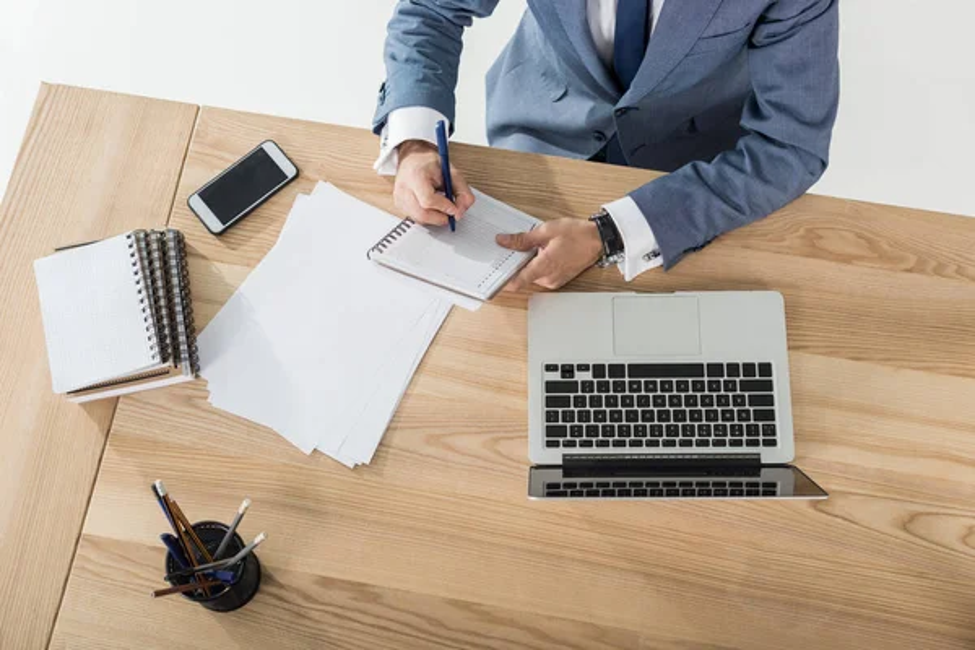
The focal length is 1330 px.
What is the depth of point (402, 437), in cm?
149.6
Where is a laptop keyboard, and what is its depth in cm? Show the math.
Location: (660, 405)
Edge pixels: (543, 405), (774, 405)
Size in the image = 774 - 543 = 231 px
Physical size ≈ 26.0 cm
Depth = focal length · physical size / size in the image = 1330 · 26.0 / 231 = 149.7 cm
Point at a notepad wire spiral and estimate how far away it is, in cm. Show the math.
Location: (184, 299)
Edge pixels: (174, 229), (194, 372)
Size in the image = √((194 - 174)² + (372 - 229)²) = 144 px
Physical size ≈ 16.4 cm
Depth = focal length · physical size / size in the image = 1330 · 16.4 / 144 = 151.5 cm
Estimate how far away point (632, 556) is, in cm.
146.8
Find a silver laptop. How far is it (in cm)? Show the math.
Location: (662, 395)
Edge pixels: (528, 382), (788, 411)
Size in the image = √((788 - 528)² + (411 - 382)²) = 262 px
Physical size ≈ 29.6 cm
Depth = focal length · physical size / size in the image = 1330 · 29.6 / 262 = 150.3 cm
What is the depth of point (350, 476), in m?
1.482
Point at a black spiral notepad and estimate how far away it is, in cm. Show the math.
Location: (459, 249)
Edge pixels: (371, 259), (540, 223)
Size in the image = √((540 - 371)² + (259 - 223)²) = 173 px
Physical size ≈ 20.1 cm
Depth = focal length · physical size / size in the image = 1330 · 20.1 / 173 = 154.5 cm
